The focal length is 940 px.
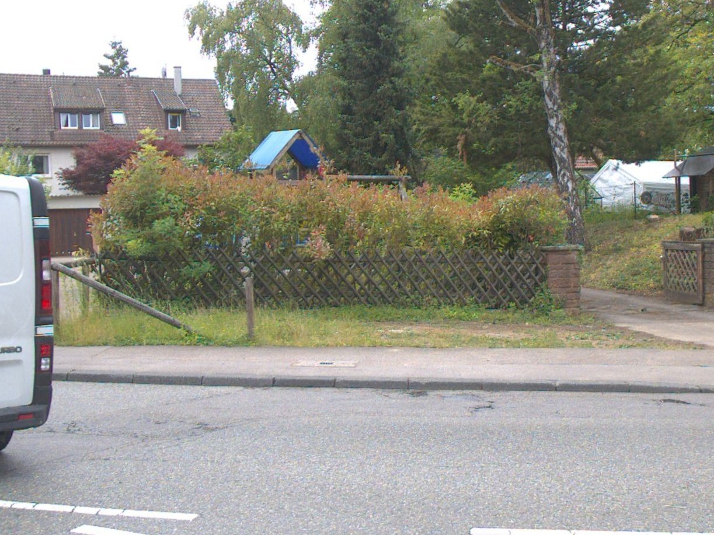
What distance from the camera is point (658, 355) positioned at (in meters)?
11.3

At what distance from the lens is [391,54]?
37.9 metres

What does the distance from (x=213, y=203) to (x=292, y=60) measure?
30915mm

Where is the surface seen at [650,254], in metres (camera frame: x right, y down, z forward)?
(6.75, -0.28, 21.39)

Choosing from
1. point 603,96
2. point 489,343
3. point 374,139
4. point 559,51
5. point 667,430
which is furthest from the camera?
point 374,139

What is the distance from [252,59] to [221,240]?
27134mm

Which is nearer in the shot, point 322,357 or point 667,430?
point 667,430

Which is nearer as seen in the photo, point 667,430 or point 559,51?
point 667,430

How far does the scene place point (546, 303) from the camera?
15763mm

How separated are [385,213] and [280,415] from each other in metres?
7.65

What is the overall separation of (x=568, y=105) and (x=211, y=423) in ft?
61.9

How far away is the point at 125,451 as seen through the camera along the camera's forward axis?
7224mm

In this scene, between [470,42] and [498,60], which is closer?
[498,60]

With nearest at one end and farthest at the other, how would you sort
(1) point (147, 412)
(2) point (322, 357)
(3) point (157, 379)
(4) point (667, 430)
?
(4) point (667, 430)
(1) point (147, 412)
(3) point (157, 379)
(2) point (322, 357)

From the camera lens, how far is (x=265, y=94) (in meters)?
41.3

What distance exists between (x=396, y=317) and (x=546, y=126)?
1134 centimetres

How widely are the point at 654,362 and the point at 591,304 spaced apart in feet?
22.6

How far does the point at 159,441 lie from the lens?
7.59 meters

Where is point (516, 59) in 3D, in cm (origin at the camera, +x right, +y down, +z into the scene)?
(396, -493, 2316)

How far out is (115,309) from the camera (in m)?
15.0

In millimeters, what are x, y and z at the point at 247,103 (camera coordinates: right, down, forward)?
(-4730, -6748, 40792)

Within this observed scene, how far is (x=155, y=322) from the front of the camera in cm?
1320

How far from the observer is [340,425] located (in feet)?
26.6
